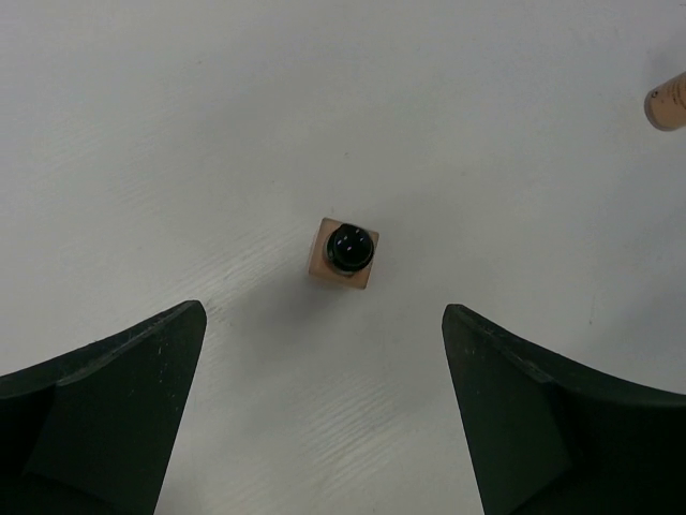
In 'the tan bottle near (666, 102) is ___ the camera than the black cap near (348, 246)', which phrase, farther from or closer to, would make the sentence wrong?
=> closer to
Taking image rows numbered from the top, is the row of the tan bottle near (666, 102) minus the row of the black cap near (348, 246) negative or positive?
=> negative
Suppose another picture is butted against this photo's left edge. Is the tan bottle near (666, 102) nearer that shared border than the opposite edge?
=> no
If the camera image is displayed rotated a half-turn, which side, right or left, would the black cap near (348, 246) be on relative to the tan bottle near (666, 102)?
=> right
